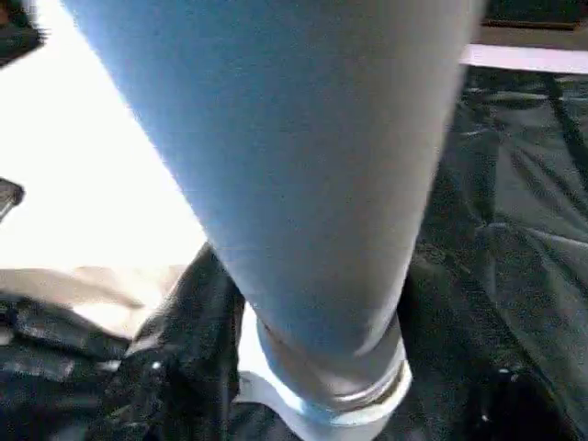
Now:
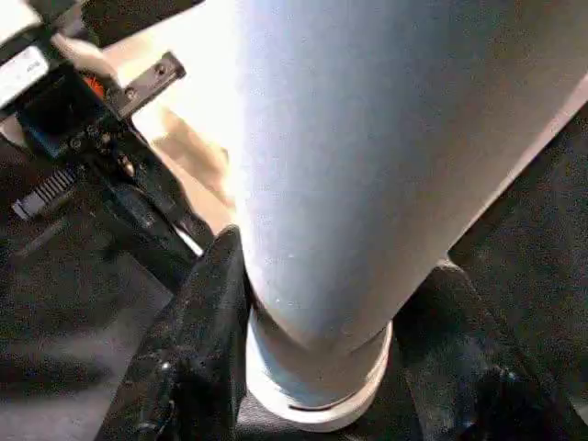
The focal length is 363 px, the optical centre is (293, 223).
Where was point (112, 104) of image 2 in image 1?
out of view
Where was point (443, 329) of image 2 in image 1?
on the gripper
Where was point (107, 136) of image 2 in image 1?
out of view
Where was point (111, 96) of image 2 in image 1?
out of view
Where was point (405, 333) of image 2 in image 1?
on the gripper
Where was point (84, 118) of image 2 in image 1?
out of view
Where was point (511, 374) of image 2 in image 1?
on the gripper
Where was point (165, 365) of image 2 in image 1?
on the gripper
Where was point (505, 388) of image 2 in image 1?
on the gripper
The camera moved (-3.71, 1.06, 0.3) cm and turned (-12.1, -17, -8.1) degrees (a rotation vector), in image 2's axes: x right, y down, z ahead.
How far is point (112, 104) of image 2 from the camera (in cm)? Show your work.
Same point in image 1: out of view, so can't triangulate
Estimated depth ≈ 21.0 cm
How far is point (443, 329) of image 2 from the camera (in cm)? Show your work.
Same point in image 1: it moves with the camera, so can't triangulate
Estimated depth ≈ 7.5 cm
